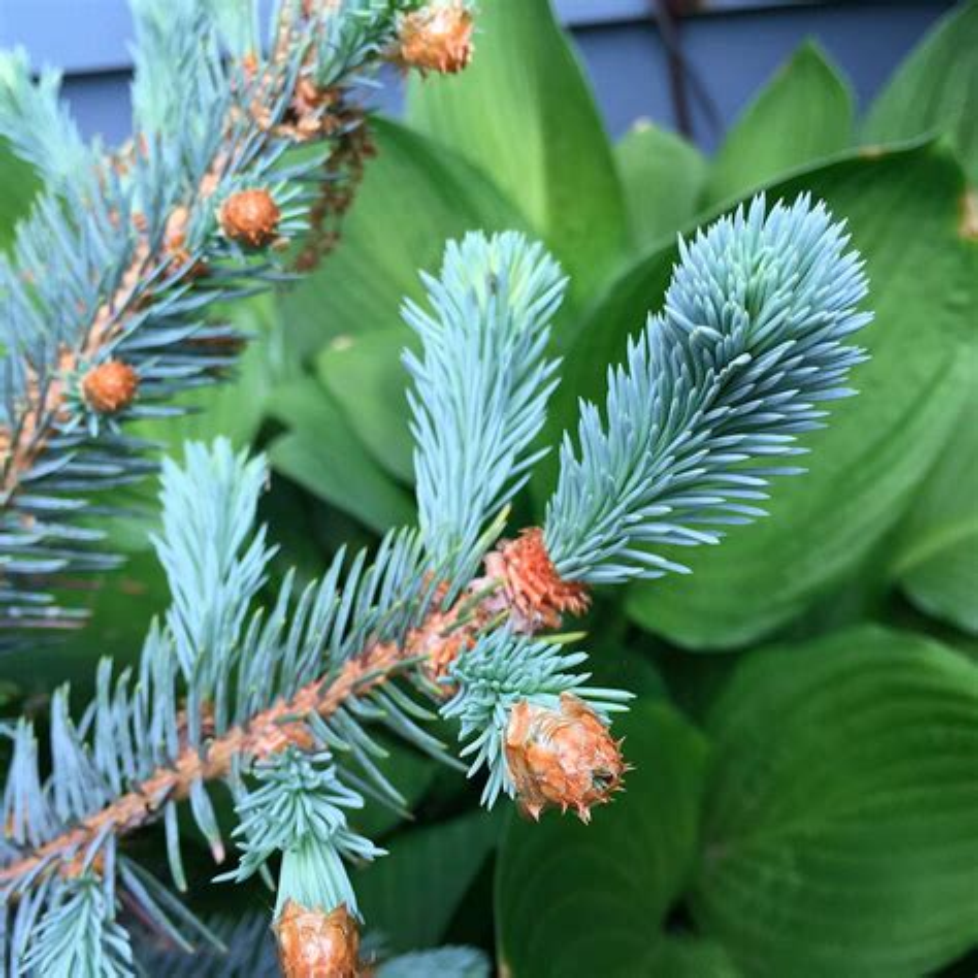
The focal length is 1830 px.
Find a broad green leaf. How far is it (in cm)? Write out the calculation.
Location: (393, 238)
Opposite edges: (294, 349), (461, 157)
Size in pixels = √((461 - 294)² + (349 - 157)²) = 254 px
Real size ≈ 5.0 cm
Distance = focal length × real size / size in pixels = 1830 × 5.0 / 254 = 36.0 cm
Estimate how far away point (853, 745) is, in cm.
32.6
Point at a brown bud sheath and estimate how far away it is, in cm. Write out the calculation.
Location: (562, 758)
Opposite edges: (512, 710), (609, 799)
Size in pixels = √((609 - 512)² + (799 - 710)²) = 132 px
Real size ≈ 1.3 cm
Distance = focal length × real size / size in pixels = 1830 × 1.3 / 132 = 18.0 cm
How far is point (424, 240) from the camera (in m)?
0.359
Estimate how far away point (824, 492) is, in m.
0.328
